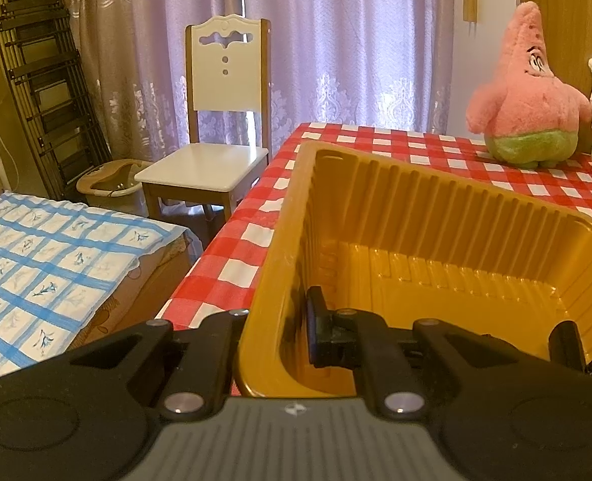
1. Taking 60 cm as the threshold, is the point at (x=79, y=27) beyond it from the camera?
yes
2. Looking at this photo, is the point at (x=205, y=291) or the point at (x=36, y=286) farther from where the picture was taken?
the point at (x=36, y=286)
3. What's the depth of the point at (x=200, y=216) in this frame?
roughly 148.5 cm
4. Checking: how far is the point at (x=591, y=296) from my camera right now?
roughly 23.1 cm
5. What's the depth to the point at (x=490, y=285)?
roughly 27.4 cm
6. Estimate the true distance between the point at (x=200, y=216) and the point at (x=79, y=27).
roughly 127.6 cm
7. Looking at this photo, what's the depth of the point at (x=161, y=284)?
roughly 85.4 cm
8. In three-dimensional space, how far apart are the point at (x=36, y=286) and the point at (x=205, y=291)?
roughly 65.5 cm
